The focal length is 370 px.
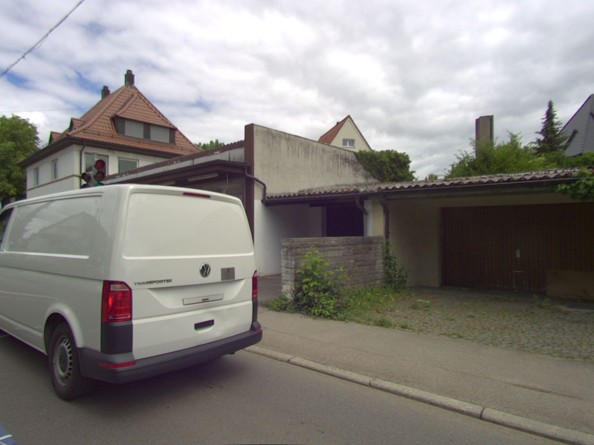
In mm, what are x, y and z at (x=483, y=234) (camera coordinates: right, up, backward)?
(4678, -302, -9771)

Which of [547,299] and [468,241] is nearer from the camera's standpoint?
[547,299]

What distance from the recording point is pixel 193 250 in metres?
2.31

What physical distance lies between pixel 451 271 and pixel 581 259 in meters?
2.70

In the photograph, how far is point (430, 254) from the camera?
33.4 ft

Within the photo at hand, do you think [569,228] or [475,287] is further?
[475,287]

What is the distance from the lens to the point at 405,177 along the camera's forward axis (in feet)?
57.6

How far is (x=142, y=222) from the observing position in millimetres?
2635

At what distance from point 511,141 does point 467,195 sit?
13.9 meters

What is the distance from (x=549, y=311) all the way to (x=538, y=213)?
2.54 metres

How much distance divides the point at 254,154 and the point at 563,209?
25.0 feet

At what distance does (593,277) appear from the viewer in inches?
334

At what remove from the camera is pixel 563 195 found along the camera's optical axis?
6.82m

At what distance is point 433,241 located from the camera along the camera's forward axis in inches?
399

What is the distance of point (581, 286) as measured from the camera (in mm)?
8580

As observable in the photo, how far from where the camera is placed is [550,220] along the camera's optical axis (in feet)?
29.4

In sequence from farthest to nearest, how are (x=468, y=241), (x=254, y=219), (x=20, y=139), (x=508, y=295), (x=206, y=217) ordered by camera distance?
1. (x=20, y=139)
2. (x=468, y=241)
3. (x=508, y=295)
4. (x=254, y=219)
5. (x=206, y=217)

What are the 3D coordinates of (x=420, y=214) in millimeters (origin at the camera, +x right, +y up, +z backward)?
(3324, 222, -10377)

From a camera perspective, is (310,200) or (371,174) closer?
(310,200)

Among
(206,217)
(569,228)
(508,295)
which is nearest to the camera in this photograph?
(206,217)

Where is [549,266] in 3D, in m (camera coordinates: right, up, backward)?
(5.71, -0.98, -8.92)

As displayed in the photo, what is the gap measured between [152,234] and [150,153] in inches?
958

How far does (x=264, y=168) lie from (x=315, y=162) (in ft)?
8.49
